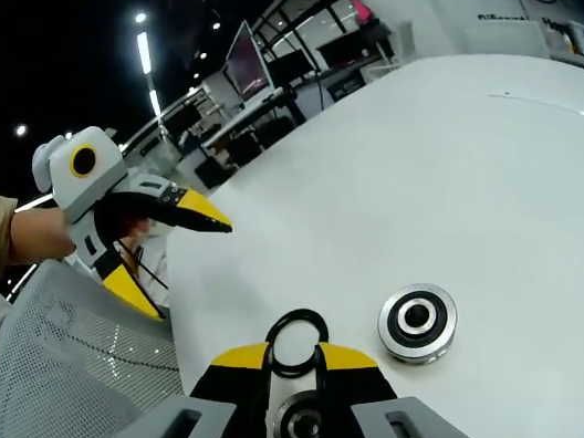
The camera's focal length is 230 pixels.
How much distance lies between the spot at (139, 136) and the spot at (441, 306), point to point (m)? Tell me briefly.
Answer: Looks like 4.82 meters.
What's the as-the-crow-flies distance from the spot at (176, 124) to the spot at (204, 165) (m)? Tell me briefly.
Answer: roughly 0.74 meters
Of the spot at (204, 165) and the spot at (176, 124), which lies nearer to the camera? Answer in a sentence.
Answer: Pretty sure it's the spot at (176, 124).
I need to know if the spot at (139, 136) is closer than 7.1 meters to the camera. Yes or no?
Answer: yes
